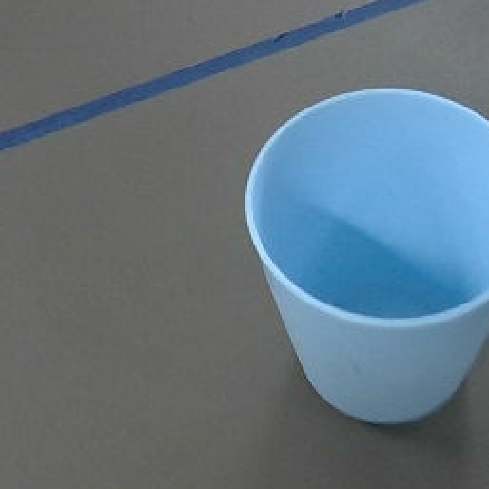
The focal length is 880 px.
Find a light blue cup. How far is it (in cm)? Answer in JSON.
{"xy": [392, 208], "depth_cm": 29.2}
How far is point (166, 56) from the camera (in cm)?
39.9
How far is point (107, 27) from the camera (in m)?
0.411
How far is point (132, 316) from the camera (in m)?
0.323
